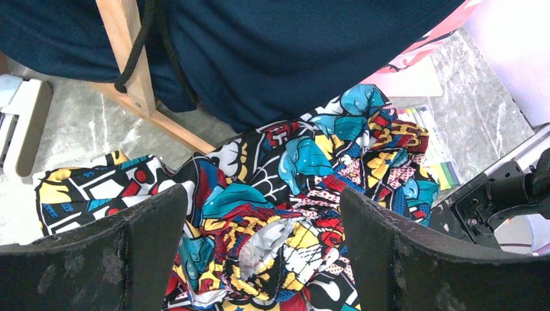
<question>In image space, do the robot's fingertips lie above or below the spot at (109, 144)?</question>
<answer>below</answer>
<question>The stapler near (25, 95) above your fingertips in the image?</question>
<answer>yes</answer>
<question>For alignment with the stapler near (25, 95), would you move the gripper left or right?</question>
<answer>left</answer>
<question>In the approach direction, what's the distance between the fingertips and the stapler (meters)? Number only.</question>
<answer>0.142</answer>
